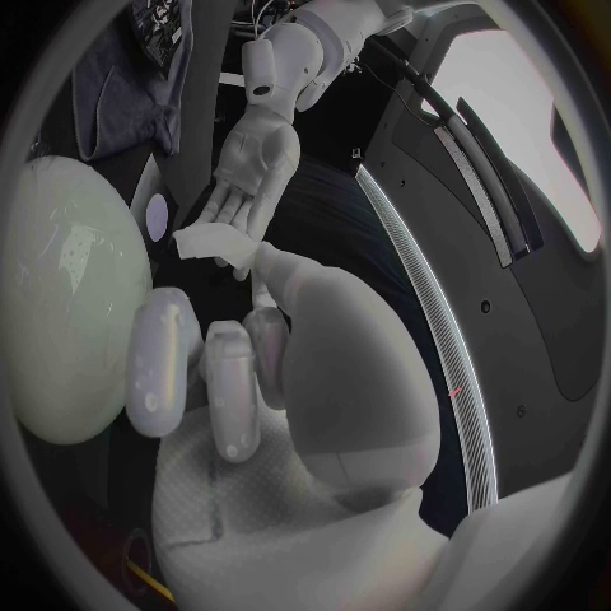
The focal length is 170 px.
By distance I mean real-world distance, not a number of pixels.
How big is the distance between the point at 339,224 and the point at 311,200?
1.007 feet

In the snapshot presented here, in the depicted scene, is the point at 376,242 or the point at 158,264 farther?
the point at 376,242

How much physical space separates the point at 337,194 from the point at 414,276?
1.069m

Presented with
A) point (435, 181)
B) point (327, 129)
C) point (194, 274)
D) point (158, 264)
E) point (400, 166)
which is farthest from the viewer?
point (327, 129)

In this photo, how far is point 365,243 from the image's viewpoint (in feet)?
4.647

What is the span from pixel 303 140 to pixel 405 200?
1.531 m

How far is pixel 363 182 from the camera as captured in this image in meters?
2.186

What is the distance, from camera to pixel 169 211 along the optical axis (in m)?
0.318

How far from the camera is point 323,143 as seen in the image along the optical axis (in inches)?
80.55

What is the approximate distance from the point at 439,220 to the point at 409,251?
390 mm

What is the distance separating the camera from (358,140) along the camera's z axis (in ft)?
6.616

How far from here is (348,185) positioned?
203.2 cm

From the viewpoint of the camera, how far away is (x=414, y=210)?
1.387 meters

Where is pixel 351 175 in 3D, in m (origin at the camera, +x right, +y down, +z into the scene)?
(0.822, -1.690, 2.376)

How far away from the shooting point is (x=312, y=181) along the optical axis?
1.636 meters

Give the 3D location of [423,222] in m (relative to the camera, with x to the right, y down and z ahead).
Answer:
(1.151, -0.633, 1.294)

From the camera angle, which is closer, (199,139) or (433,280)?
(199,139)

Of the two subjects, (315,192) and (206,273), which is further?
(315,192)

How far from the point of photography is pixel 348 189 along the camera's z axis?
1.948 meters

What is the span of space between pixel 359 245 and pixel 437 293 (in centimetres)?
74.6

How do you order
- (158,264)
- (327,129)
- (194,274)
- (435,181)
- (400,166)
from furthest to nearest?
(327,129) > (400,166) > (435,181) > (194,274) > (158,264)

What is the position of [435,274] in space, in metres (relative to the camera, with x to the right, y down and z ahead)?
(1.146, -0.216, 1.176)

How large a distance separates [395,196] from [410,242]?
20.88 inches
